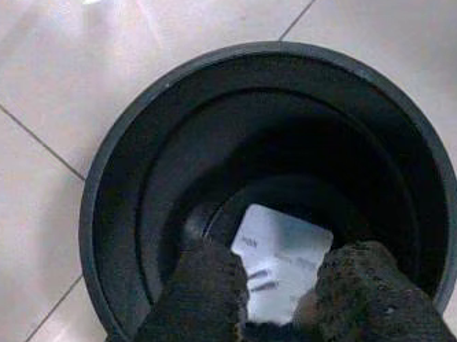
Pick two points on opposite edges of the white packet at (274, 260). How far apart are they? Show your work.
Real span ≈ 12.0 cm
Endpoints: (249, 320), (293, 215)
Apparent span = sqrt((293 - 249)^2 + (320 - 215)^2) = 114 px
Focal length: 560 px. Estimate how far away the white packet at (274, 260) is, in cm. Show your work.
Depth = focal length * real span / apparent span = 560 * 12.0 / 114 = 58.9 cm
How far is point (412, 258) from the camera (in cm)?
42.7
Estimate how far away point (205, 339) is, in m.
0.07
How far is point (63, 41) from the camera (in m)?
0.71
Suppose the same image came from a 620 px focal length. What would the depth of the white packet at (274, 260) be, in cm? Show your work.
Depth = focal length * real span / apparent span = 620 * 12.0 / 114 = 65.3 cm
